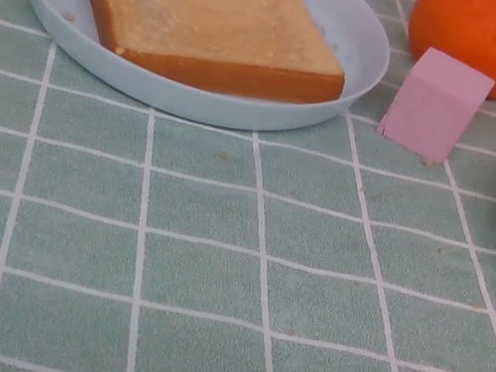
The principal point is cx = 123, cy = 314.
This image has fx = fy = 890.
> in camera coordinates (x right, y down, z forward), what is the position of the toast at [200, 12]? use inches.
(1.4, -5.4, 16.0)
